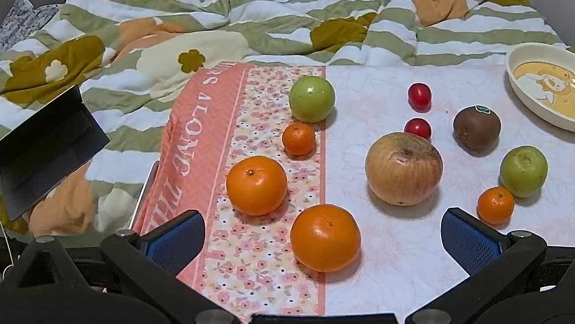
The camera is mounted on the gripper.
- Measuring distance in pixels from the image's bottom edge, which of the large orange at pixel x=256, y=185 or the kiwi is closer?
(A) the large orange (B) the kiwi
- (A)
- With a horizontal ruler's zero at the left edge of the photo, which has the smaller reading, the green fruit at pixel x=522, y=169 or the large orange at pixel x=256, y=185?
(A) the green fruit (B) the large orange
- (B)
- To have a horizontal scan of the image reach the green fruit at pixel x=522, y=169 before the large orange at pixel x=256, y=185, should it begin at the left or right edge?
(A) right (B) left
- (A)
